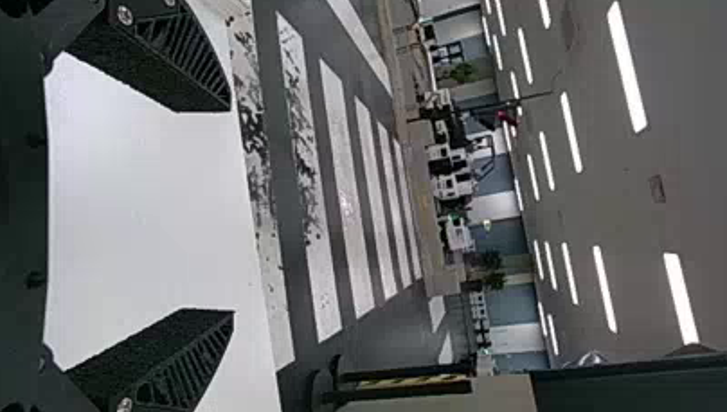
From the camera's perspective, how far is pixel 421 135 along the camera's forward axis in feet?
22.66

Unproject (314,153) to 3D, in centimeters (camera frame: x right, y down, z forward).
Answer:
(-36.8, -39.0, 293.9)

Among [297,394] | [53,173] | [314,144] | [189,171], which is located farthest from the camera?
[314,144]

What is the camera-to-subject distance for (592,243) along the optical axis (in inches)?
232.87

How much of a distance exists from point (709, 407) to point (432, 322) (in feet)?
18.33

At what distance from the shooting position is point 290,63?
281.9 centimetres

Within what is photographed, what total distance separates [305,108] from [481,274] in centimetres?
1279.2

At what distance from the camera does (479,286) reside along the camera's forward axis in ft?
46.72

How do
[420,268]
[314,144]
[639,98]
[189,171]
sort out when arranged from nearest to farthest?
[189,171] → [314,144] → [639,98] → [420,268]

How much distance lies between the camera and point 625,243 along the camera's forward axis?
453.4 centimetres

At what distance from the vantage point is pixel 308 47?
3235 mm

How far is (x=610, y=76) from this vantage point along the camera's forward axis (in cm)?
410.3

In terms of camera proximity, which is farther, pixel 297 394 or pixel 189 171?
pixel 297 394

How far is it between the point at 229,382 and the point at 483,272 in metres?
14.73

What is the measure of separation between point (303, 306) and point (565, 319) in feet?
28.63

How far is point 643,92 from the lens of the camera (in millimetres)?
3455

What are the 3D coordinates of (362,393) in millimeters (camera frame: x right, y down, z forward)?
(-5, 1058, 2192)

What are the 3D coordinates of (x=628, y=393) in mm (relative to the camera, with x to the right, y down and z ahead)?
(880, 621, 1254)

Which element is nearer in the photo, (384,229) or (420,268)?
(384,229)

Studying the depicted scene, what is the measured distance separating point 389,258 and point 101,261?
4.25m

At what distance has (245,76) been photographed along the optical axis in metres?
2.18

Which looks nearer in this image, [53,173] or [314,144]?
[53,173]

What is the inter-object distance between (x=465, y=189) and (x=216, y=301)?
9778 mm
